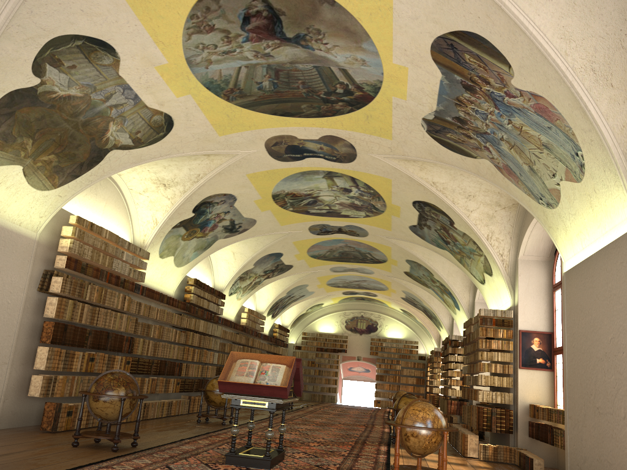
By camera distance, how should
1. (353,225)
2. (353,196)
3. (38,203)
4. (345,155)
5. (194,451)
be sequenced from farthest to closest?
1. (353,225)
2. (353,196)
3. (345,155)
4. (38,203)
5. (194,451)

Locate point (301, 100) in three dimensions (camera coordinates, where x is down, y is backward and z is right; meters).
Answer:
(-3.19, -11.89, -0.26)

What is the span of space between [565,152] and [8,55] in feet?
29.7

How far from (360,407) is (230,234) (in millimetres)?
19547

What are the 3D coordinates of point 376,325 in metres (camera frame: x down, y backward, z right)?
(5.88, -40.21, 4.69)

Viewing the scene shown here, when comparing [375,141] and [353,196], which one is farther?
[353,196]

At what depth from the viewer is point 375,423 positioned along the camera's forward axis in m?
22.6

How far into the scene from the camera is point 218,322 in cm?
2305

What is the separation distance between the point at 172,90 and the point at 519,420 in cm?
1143

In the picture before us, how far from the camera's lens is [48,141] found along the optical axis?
426 inches

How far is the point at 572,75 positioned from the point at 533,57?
589 mm

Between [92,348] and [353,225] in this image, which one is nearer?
[92,348]

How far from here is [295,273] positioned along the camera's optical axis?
1130 inches

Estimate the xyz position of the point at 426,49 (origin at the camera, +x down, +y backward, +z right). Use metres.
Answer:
(-3.22, -8.91, 1.85)

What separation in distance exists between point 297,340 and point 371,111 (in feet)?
101

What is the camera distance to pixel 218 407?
55.3 feet

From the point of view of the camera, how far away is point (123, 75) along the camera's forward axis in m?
10.3

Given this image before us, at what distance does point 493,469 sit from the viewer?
12.1 m

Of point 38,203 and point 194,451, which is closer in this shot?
point 194,451

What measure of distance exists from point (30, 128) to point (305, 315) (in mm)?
31780

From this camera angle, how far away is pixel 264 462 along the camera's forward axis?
935 centimetres

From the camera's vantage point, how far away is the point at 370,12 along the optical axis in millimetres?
8572

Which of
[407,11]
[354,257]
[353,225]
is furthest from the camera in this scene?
[354,257]
